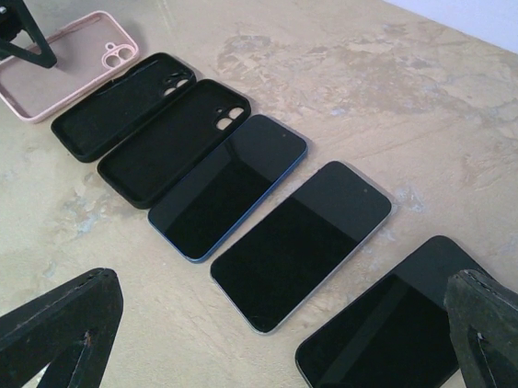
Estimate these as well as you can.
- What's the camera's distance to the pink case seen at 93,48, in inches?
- Around 17.3 in.
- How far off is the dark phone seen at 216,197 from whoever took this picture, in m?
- Somewhere near 0.312 m.
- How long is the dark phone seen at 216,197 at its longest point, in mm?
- About 145 mm.
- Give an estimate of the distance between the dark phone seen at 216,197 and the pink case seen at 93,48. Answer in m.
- About 0.277 m.
